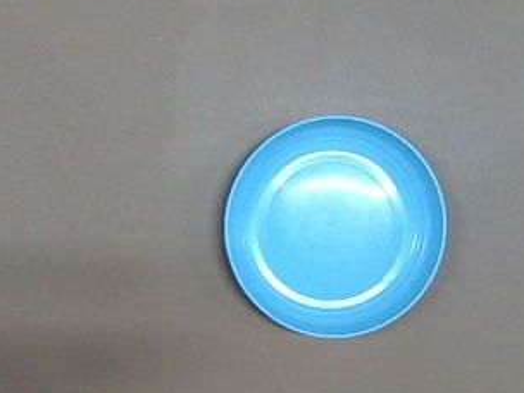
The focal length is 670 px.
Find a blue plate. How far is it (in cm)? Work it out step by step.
Location: (338, 211)
Edge pixels: (224, 226), (445, 226)
Span in pixels = 445 − 224 = 221 px
Real span ≈ 19.7 cm
Depth = focal length × real span / span in pixels = 670 × 19.7 / 221 = 59.7 cm
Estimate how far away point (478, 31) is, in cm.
60.6
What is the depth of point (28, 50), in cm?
60.4
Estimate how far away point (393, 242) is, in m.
0.610
